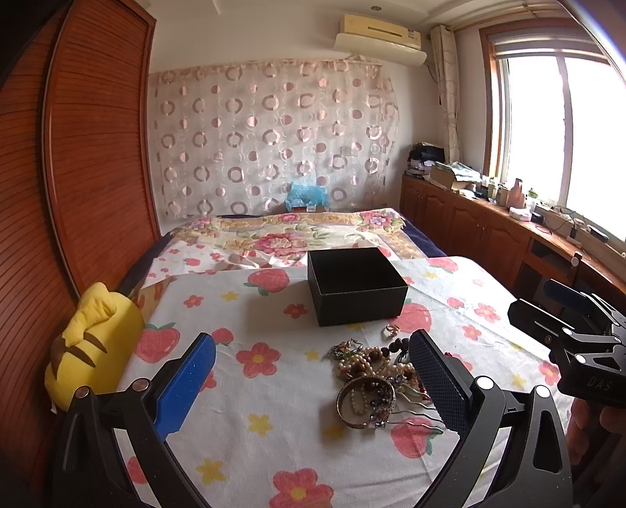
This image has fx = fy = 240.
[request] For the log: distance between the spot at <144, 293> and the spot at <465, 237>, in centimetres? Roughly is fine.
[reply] Around 185 centimetres, point to point.
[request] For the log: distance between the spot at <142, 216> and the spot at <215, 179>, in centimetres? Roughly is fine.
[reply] Around 108 centimetres, point to point.
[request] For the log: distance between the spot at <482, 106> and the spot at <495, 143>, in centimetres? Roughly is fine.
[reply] Around 36 centimetres, point to point.
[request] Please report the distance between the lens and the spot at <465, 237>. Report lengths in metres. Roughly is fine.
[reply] It's about 1.48 metres away.
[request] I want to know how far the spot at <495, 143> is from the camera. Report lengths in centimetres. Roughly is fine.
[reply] Its depth is about 139 centimetres.
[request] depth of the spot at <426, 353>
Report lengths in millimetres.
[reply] The spot at <426, 353> sits about 91 millimetres away.
